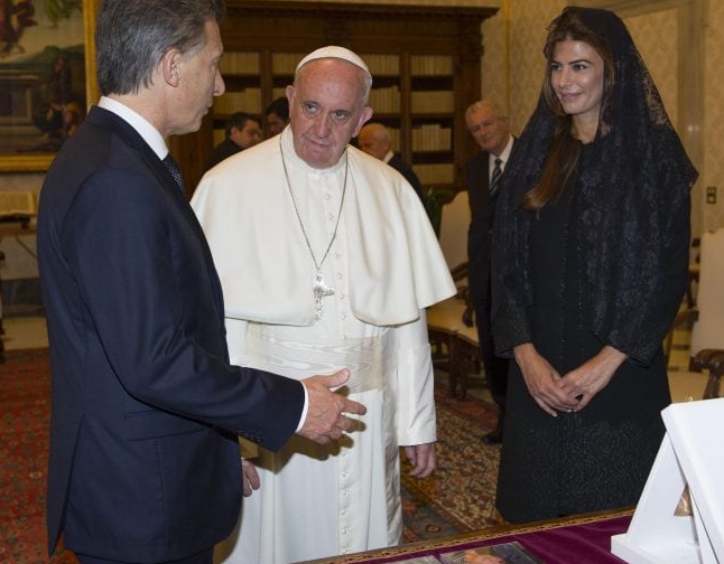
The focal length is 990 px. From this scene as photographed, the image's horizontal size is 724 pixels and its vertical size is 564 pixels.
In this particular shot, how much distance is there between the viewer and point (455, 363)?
261 inches

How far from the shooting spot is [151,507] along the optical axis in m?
1.85

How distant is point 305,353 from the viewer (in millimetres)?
2656

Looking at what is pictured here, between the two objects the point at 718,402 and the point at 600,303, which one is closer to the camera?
the point at 718,402

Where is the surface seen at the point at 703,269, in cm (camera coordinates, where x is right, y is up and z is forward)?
(157, 6, 450)

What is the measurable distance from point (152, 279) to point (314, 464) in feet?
3.77

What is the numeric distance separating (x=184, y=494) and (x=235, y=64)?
9.57 meters

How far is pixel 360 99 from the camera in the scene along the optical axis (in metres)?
2.59

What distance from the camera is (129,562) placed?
1.88 metres

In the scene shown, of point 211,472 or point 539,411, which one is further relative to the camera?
point 539,411

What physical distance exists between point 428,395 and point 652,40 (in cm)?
779

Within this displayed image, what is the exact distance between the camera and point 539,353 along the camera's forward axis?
2.57m

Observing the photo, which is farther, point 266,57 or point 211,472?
point 266,57

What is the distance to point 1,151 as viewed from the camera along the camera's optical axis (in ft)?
35.7

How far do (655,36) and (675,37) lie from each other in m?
0.28

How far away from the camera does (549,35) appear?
2541mm

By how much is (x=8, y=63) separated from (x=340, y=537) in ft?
31.3

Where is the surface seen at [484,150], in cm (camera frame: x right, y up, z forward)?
(74, 80, 598)

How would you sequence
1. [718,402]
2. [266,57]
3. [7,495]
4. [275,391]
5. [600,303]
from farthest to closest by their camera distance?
[266,57], [7,495], [600,303], [275,391], [718,402]

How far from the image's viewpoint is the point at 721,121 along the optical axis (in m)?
8.87

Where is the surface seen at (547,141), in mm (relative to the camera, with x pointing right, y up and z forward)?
(491, 372, 2604)

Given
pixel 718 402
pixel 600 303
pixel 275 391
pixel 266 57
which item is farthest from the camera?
pixel 266 57

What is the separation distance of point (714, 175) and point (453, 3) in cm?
433
